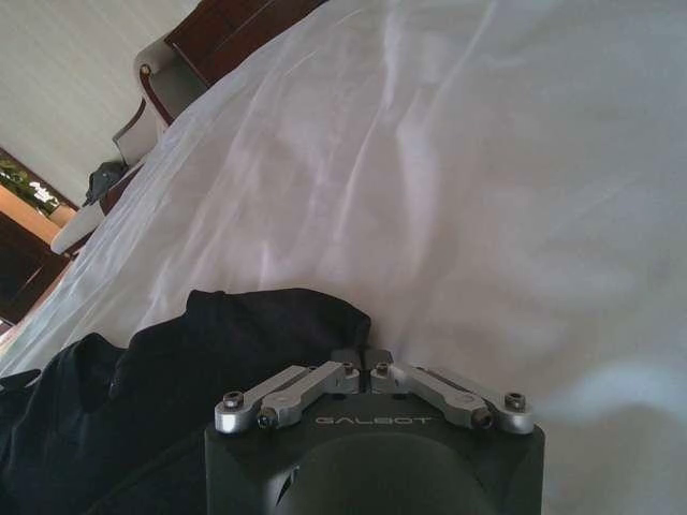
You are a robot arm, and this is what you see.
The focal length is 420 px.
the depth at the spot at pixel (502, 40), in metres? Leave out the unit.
0.297
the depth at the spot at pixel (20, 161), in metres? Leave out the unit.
3.688
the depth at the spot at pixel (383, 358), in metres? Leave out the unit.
0.179
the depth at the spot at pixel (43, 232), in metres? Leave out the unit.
4.448
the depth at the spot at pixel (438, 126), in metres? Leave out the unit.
0.285
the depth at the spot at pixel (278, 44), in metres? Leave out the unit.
1.012
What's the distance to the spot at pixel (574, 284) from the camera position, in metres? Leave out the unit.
0.160
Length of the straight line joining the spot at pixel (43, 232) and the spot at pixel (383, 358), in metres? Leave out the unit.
5.325
